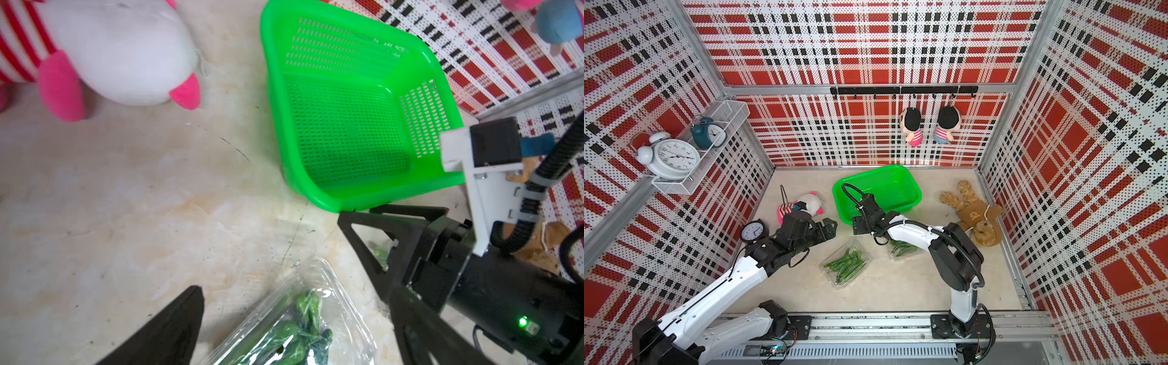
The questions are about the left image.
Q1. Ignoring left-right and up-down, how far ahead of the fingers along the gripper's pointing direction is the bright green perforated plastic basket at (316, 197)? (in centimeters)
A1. roughly 11.5 centimeters

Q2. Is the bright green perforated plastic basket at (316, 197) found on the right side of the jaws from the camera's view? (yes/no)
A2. yes

